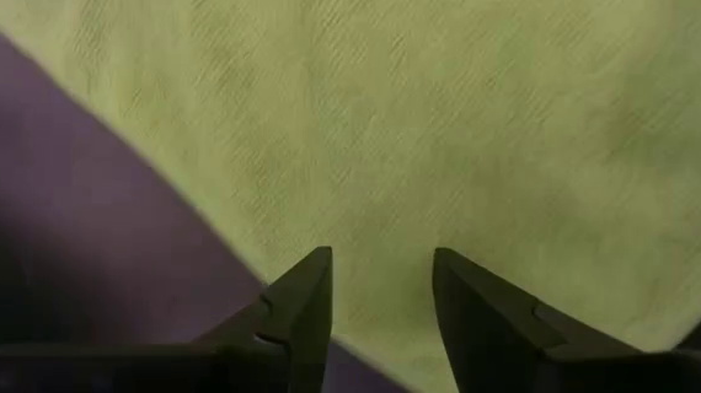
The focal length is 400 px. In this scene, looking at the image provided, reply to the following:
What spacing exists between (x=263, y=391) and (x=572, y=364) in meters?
0.04

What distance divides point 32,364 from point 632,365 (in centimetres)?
5.8

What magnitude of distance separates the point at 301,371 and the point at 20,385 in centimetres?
3.9

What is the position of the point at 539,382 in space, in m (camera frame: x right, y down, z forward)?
(0.028, 0.027, 0.058)

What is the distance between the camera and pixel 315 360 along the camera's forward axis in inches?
3.09

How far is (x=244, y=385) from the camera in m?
0.04

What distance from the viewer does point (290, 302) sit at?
0.07 meters

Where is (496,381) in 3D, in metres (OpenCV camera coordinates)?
(0.026, 0.033, 0.071)

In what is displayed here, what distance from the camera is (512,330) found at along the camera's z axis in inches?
2.56

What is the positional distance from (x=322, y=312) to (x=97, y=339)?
0.499 ft

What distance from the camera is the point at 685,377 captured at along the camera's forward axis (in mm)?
36

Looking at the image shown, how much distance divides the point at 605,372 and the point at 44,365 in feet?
0.19

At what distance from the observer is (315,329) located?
0.252 feet

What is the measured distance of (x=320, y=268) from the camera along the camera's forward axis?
0.09 m

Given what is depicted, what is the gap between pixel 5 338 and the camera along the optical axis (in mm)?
193

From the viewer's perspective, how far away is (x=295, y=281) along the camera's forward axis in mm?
80

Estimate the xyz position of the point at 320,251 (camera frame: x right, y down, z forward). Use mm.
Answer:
(-8, 14, 100)
